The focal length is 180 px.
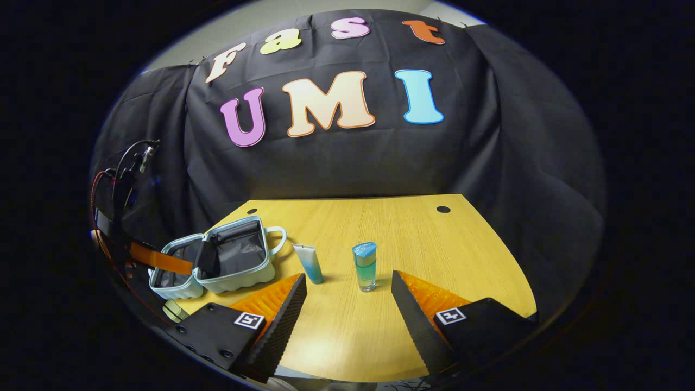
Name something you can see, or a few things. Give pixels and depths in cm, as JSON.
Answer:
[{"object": "suitcase", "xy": [222, 260], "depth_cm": 42.4}, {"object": "bottle", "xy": [365, 267], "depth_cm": 30.3}, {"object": "tube", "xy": [309, 263], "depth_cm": 34.0}]

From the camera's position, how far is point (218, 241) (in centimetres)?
51.0

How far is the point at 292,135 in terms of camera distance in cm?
69.4

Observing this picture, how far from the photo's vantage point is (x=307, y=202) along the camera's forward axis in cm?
82.3

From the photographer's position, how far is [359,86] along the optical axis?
577 mm

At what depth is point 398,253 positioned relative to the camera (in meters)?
0.447

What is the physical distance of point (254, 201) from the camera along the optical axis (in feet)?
3.049

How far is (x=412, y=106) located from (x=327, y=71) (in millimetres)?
414

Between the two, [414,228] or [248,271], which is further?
[414,228]

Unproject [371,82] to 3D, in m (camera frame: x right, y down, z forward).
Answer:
(0.101, -0.568, 0.571)

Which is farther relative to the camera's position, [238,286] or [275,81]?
[275,81]

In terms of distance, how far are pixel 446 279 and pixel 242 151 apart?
103.4cm

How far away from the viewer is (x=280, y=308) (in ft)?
0.289

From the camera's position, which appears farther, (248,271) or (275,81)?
(275,81)

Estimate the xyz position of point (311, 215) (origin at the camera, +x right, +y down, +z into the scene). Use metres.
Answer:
(-0.147, 0.065, 0.707)

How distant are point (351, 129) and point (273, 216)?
0.541 meters

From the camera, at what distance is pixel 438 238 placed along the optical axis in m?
0.476

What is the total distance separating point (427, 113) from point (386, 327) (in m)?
0.814
